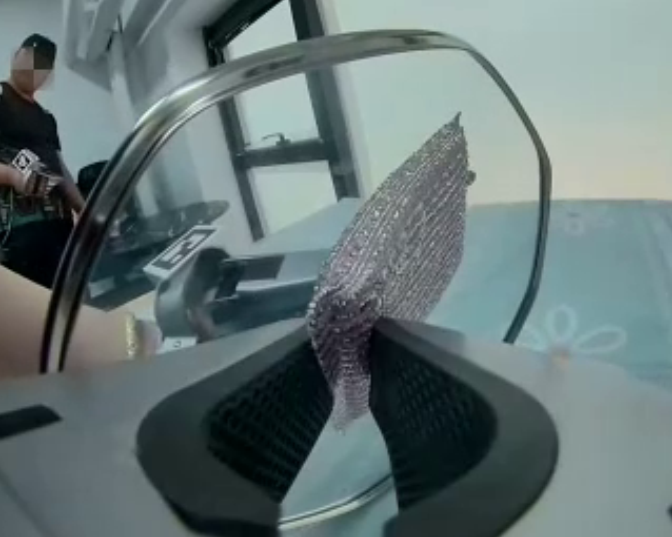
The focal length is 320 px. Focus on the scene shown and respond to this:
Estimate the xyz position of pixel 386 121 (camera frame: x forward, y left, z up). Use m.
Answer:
(1.170, -0.205, 0.585)

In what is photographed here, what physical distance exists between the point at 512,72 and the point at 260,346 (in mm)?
1063

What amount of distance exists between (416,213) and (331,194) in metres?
1.454

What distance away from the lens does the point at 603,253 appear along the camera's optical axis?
408 millimetres

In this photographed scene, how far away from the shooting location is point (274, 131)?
167.7cm

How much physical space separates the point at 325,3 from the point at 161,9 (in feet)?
3.897

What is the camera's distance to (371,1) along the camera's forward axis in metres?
0.914

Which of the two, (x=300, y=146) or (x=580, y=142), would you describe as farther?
(x=300, y=146)

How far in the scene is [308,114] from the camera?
1.433m

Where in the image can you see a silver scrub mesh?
(397, 228)

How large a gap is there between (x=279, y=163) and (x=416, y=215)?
1.753m

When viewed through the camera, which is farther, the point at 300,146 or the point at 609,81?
the point at 300,146

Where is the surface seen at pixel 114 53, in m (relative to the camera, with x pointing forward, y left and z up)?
(1.749, 1.726, 1.471)

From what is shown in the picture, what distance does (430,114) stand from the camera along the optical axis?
102.4 centimetres

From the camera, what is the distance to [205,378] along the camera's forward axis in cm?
7.7

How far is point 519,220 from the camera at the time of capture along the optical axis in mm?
601

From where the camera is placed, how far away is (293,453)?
99 millimetres

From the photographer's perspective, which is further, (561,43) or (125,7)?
(125,7)
